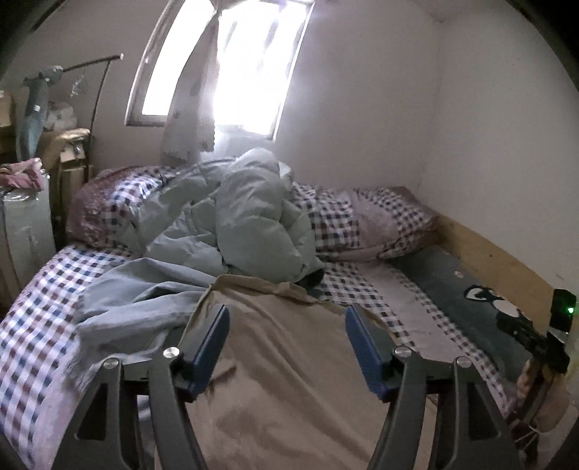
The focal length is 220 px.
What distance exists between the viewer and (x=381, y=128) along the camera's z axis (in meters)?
1.278

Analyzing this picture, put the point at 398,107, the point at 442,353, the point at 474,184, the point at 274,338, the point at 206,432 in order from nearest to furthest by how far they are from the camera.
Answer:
the point at 206,432 → the point at 274,338 → the point at 442,353 → the point at 474,184 → the point at 398,107

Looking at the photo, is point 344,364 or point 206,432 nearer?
point 206,432

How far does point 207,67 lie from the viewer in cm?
86.6

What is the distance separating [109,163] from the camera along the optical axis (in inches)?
39.63

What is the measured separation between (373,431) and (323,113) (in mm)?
1473

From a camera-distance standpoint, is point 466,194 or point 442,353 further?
point 466,194

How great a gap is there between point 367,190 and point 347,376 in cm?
118.2

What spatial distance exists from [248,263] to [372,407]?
457 mm

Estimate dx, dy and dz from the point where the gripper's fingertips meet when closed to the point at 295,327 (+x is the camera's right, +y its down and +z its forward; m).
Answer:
(0.021, 0.140, 0.352)

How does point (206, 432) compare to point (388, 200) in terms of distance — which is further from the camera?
point (388, 200)

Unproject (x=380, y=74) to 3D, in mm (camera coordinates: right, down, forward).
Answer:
(651, -1215, 1099)

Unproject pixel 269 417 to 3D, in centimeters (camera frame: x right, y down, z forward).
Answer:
(-2.8, 28.3, 30.1)

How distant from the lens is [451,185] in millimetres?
1209

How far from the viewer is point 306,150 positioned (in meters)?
1.261

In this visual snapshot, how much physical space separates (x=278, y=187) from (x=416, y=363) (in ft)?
2.153

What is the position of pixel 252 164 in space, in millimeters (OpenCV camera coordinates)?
(-114, -287, 716)

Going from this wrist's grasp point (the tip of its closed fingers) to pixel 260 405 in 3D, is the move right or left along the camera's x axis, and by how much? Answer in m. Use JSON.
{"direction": "left", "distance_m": 0.043}

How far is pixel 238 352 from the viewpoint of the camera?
1.311 ft

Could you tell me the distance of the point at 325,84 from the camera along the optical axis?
1096 mm

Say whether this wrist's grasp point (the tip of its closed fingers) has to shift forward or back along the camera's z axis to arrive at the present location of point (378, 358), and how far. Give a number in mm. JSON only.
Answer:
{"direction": "back", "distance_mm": 53}

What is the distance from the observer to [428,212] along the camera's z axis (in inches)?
44.52

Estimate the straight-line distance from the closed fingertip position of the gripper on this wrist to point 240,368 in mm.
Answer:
322

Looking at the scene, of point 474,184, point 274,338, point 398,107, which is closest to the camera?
point 274,338

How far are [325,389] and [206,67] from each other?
4.758 feet

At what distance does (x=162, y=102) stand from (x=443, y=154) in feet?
6.408

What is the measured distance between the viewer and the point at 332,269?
0.942m
